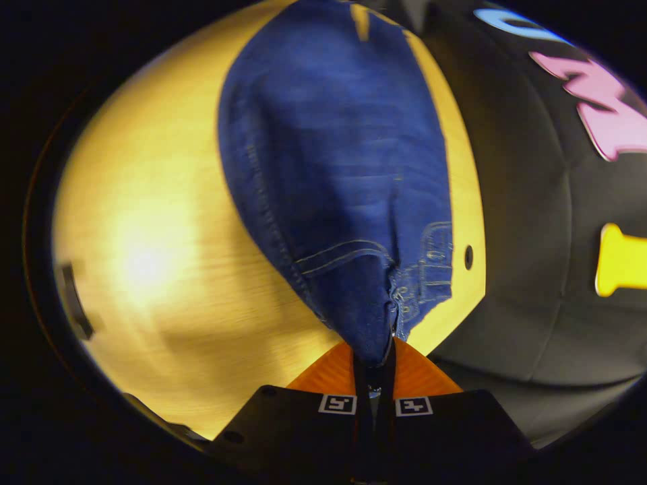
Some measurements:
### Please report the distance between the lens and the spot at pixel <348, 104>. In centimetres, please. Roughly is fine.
16 cm

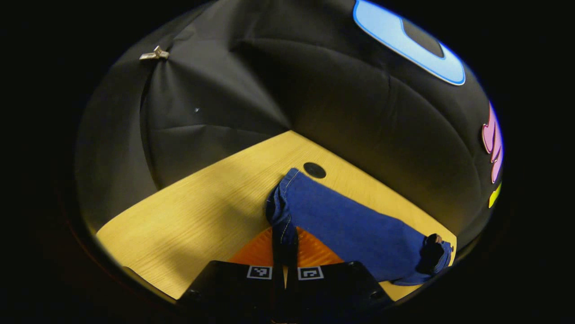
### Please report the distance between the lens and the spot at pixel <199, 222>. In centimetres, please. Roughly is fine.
13 cm

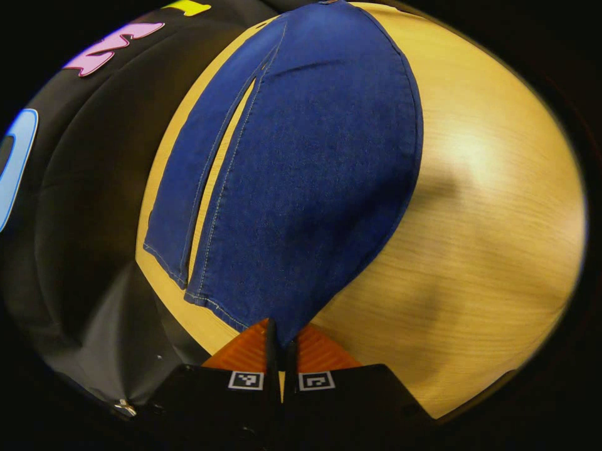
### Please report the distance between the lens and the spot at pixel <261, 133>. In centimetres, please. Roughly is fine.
16 cm

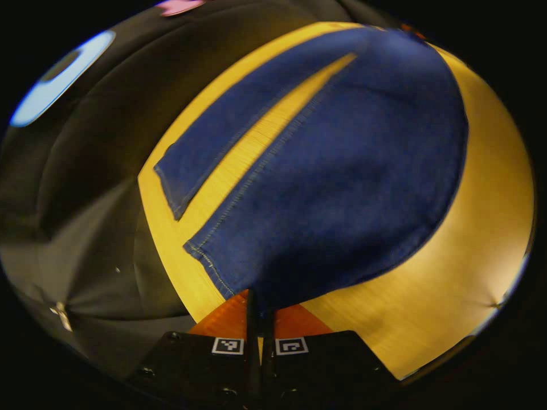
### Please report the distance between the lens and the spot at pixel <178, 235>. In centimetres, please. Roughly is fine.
22 cm

